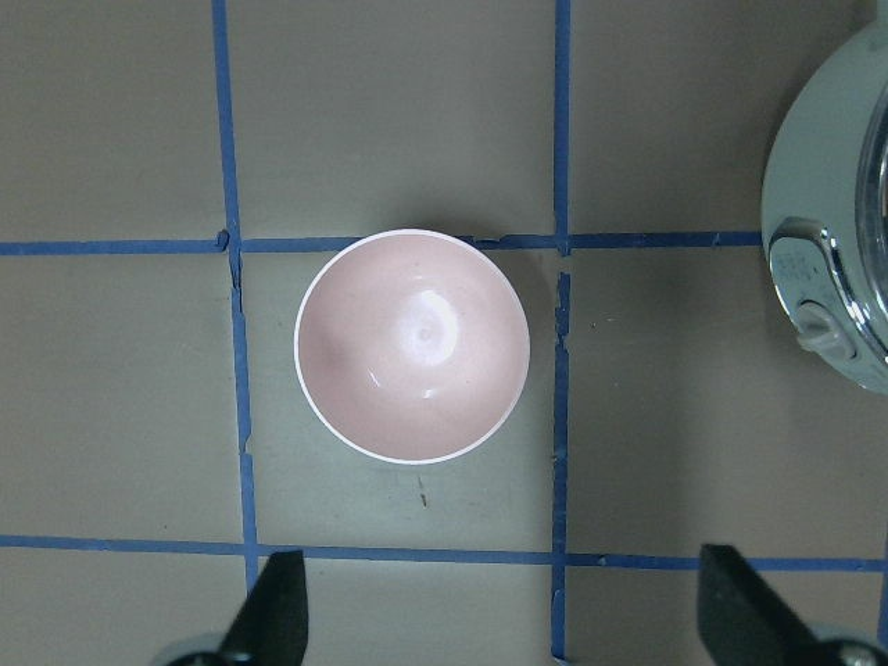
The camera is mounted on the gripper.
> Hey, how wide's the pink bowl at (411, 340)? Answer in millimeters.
About 150 millimeters.
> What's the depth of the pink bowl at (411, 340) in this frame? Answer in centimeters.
I'd say 46.6 centimeters.
